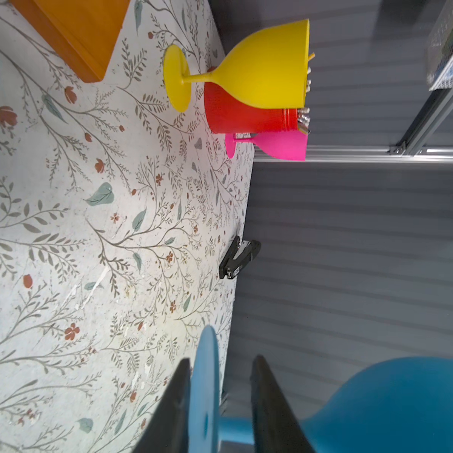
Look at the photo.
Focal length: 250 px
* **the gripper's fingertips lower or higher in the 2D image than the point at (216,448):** Higher.
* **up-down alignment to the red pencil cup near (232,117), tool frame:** 5.0 centimeters up.
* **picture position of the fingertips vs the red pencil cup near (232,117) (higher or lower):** Lower.
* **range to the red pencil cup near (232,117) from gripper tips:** 40.7 centimeters.
